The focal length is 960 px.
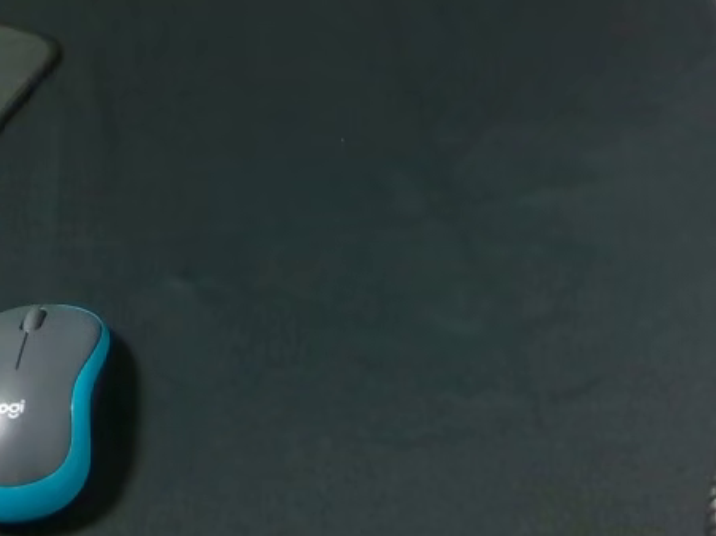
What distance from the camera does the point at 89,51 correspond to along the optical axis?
53.8cm

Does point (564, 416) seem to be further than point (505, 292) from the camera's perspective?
No

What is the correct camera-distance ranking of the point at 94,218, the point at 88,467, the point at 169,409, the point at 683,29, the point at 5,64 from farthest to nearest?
the point at 683,29 > the point at 5,64 > the point at 94,218 > the point at 169,409 > the point at 88,467

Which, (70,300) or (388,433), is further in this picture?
(70,300)

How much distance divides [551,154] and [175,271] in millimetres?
206

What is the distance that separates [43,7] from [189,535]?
1.116 feet

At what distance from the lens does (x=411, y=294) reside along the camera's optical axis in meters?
0.447

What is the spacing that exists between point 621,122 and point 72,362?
317mm

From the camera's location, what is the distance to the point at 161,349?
1.376 feet

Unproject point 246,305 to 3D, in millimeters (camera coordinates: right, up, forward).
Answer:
(-50, -17, 437)

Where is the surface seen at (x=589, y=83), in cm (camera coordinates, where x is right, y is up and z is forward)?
(12.9, 10.4, 54.7)

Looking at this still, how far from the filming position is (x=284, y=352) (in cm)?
42.2

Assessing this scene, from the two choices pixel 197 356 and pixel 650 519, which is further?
pixel 197 356

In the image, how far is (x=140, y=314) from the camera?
0.430 m

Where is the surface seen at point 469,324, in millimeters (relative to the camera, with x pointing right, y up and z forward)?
(50, -25, 439)

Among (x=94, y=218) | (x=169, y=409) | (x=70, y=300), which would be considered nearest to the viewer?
(x=169, y=409)

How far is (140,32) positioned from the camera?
0.552 meters

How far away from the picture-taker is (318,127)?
51.2 centimetres

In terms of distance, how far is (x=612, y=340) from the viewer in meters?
0.439

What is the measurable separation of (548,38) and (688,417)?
250 mm

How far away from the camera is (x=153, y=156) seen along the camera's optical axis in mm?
491

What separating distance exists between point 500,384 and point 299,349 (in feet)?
0.289

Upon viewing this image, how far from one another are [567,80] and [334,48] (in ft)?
0.435
